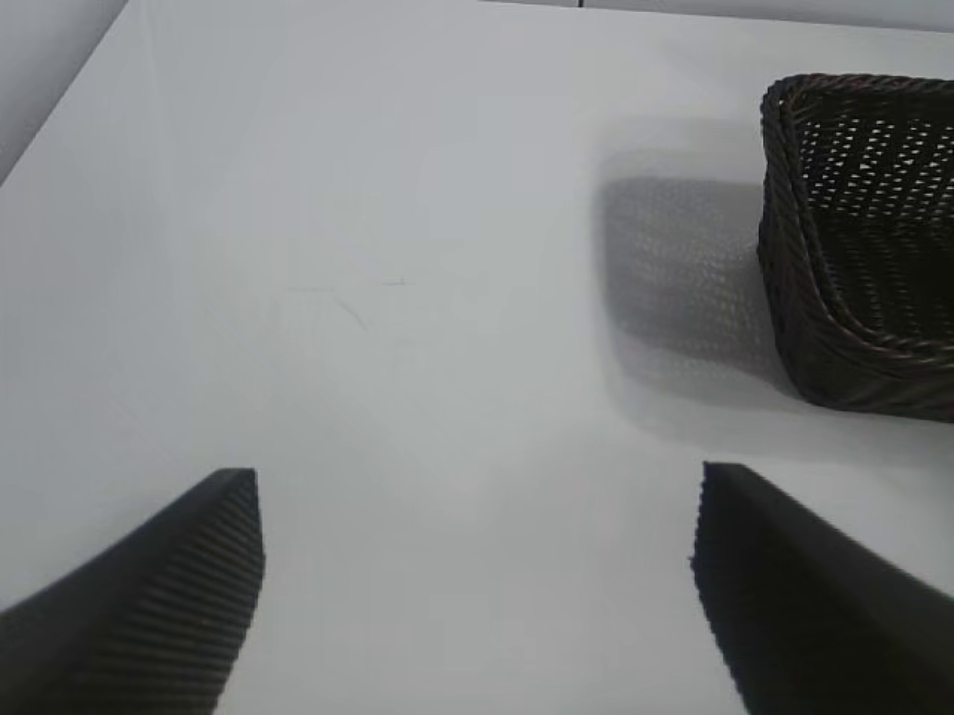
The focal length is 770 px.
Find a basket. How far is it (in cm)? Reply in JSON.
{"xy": [856, 230], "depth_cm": 49.4}
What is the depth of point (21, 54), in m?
0.549
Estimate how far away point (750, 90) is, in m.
0.597
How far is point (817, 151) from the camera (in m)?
0.461
